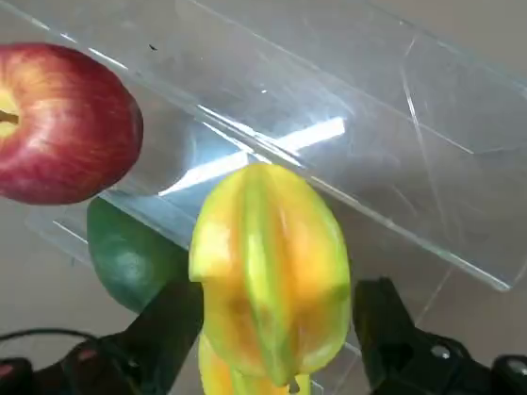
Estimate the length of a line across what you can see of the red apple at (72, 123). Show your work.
True size ≈ 7.3 cm
Edge pixels: (72, 49), (72, 204)
Size in pixels = 204 - 49 = 155 px
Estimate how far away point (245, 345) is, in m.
0.157
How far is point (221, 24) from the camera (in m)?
0.308
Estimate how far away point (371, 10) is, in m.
0.296
